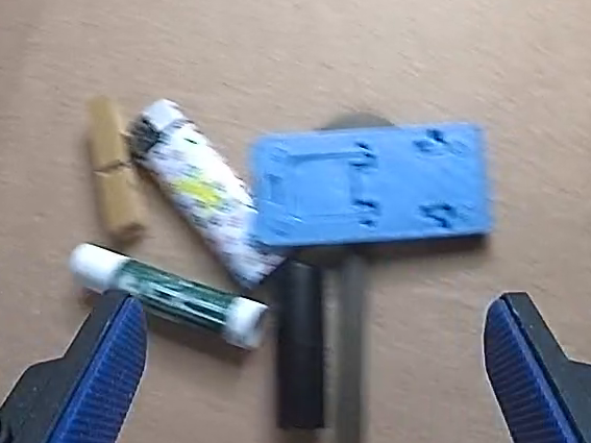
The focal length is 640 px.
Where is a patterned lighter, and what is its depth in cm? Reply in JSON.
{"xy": [199, 191], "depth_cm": 22.1}
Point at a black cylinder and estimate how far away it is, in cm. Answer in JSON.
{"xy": [298, 344], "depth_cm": 18.8}
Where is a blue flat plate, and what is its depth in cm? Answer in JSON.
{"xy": [371, 186], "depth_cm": 20.7}
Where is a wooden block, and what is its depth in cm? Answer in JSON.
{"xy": [115, 166], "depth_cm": 23.1}
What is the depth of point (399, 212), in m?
0.205
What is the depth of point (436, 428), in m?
0.181
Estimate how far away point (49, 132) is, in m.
0.258
